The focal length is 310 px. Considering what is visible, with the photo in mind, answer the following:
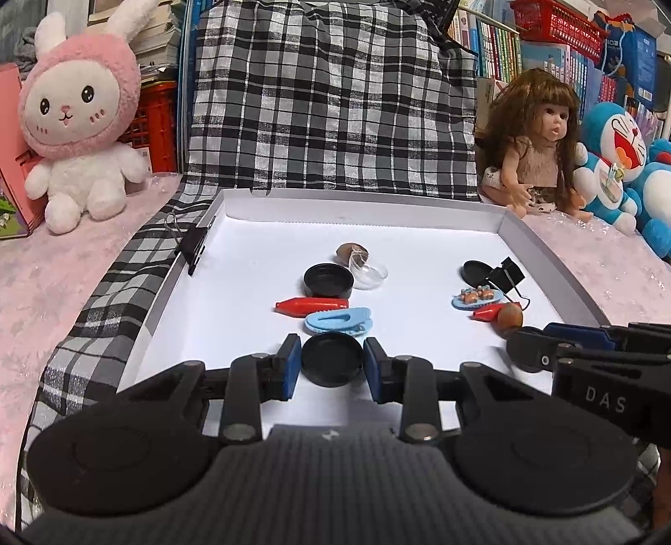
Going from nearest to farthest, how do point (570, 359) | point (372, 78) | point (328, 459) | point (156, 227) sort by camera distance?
point (328, 459) < point (570, 359) < point (156, 227) < point (372, 78)

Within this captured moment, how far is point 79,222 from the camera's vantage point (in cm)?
28.8

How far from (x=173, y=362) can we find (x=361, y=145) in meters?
0.330

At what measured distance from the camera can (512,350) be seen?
0.172m

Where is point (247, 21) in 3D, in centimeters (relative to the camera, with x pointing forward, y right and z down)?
(29.3, -10.6, -31.0)

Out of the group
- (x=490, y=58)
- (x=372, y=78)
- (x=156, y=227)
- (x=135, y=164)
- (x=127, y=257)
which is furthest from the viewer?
(x=490, y=58)

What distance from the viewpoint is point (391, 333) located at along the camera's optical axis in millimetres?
192

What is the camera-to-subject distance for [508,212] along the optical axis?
0.296 m

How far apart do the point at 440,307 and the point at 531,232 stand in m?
0.143

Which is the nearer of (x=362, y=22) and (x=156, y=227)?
(x=156, y=227)

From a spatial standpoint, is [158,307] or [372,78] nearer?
[158,307]

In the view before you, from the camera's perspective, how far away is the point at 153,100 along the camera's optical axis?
12.94 inches

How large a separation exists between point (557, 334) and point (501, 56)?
52.8 centimetres

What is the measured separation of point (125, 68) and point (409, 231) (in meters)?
0.355

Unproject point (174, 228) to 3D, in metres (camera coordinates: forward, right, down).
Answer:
(0.268, -0.149, -0.036)

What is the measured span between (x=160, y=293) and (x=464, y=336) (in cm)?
19.1

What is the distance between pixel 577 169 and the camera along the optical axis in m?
0.375

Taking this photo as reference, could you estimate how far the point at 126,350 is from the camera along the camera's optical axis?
147mm

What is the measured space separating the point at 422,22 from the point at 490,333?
0.424m

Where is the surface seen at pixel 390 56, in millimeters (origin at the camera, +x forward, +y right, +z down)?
(350, 80, -286)

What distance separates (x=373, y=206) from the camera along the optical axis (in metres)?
0.292

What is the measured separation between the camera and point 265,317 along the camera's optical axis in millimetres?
193

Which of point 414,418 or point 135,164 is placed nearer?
point 414,418
